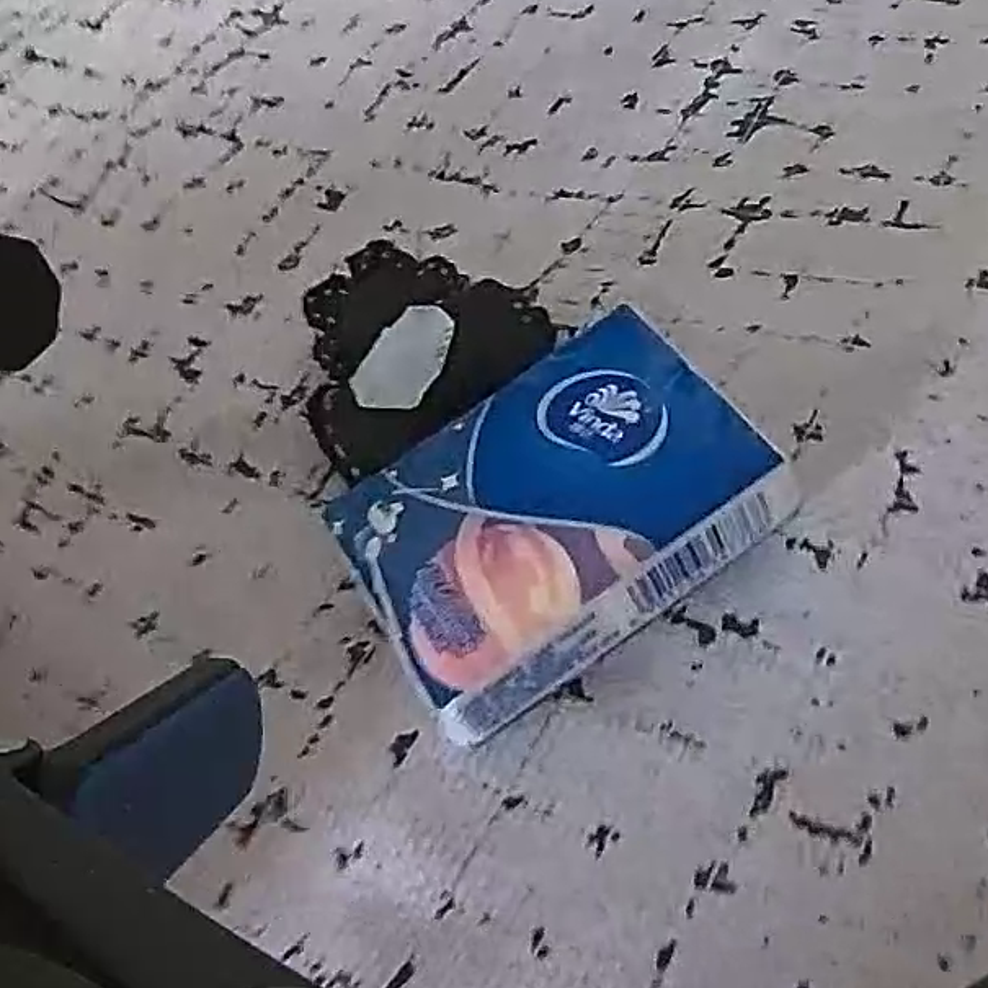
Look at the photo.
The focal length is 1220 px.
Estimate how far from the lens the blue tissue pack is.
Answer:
205 mm
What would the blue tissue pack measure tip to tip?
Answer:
71 mm
